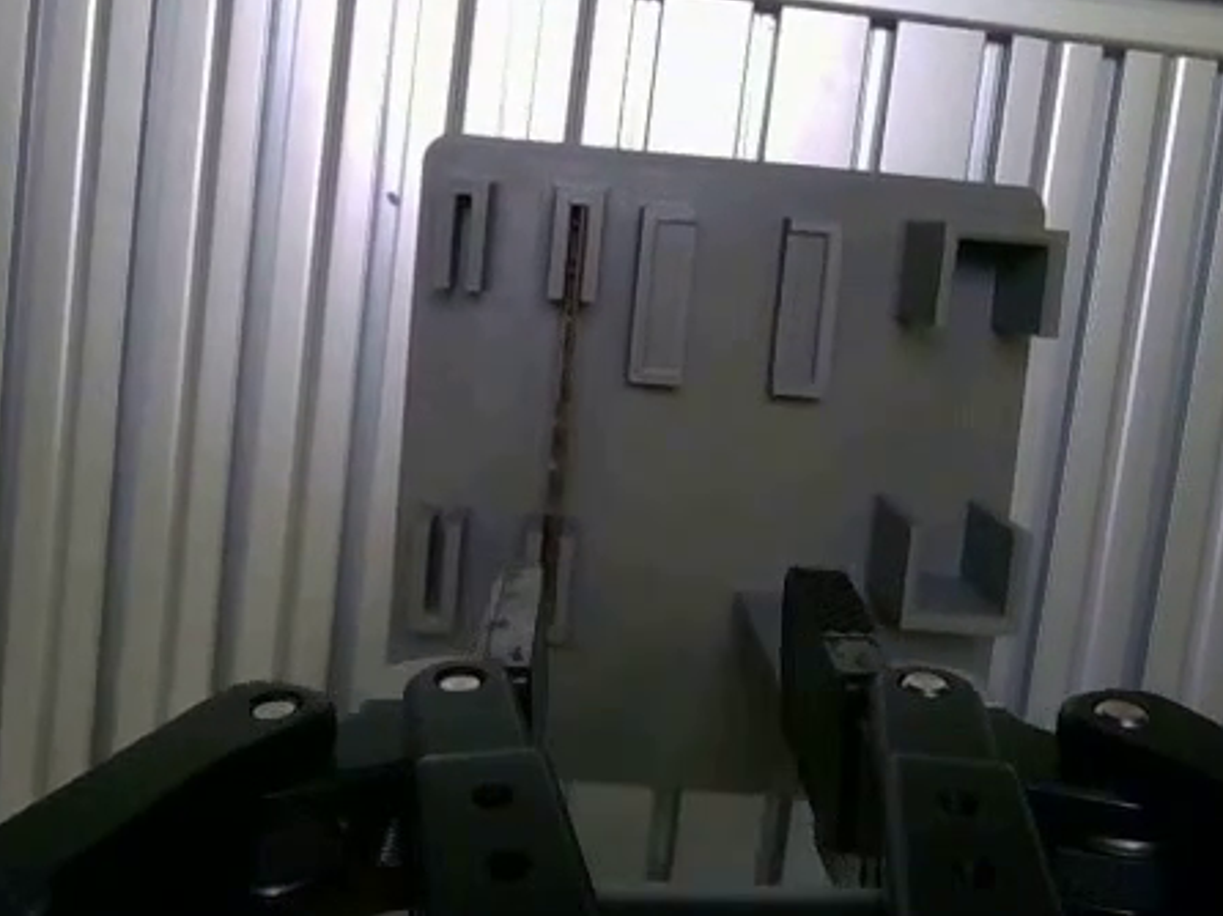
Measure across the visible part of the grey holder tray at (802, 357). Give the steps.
Real size ≈ 21.3 cm
Opposite edges: (693, 785), (748, 165)
Apparent size = √((748 - 693)² + (785 - 165)²) = 622 px
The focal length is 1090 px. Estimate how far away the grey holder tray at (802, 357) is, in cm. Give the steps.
Distance = focal length × real size / apparent size = 1090 × 21.3 / 622 = 37.3 cm
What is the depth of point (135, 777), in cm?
9.2
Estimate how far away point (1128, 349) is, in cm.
37.0
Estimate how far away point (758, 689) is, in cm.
37.1
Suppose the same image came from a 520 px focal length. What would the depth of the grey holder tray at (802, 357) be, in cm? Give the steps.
Distance = focal length × real size / apparent size = 520 × 21.3 / 622 = 17.8 cm
